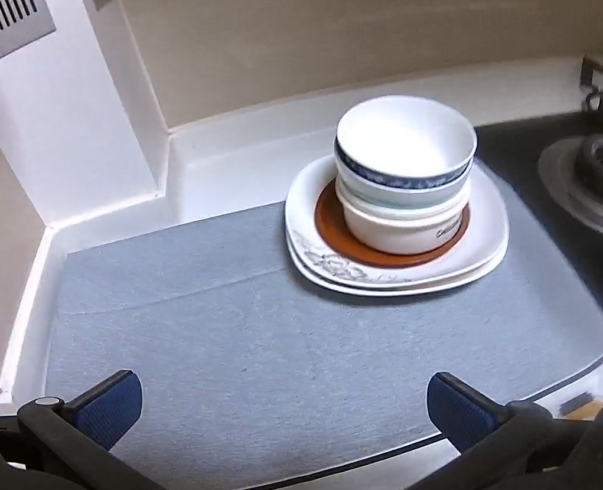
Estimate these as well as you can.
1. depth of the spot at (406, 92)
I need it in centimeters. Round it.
58
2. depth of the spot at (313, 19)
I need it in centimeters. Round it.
50
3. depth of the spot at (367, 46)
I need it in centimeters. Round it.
54
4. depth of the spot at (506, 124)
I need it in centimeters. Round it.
54
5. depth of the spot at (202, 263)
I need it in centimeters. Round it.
43
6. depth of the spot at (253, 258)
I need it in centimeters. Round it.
42
